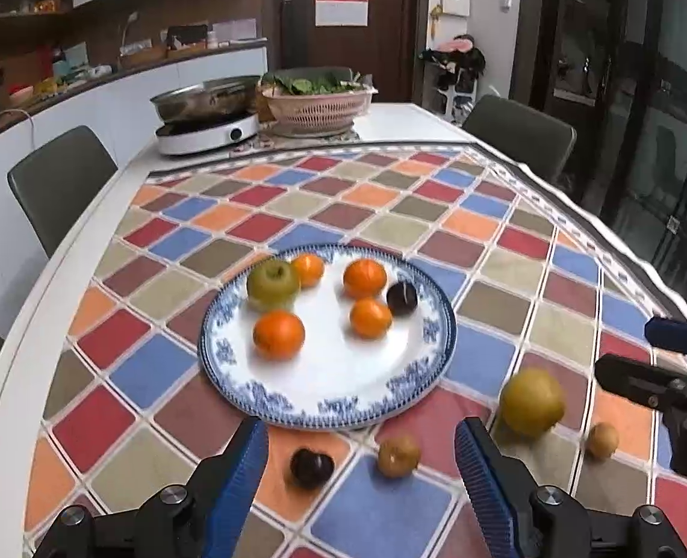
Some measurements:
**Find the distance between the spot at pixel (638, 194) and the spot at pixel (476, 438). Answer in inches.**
62.0

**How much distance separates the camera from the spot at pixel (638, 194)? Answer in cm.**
111.0

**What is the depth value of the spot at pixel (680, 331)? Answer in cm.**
13.1

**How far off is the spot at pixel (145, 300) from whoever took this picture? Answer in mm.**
357

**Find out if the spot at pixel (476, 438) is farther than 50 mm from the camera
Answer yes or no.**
Yes.

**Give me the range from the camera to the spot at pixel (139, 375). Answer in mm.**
276

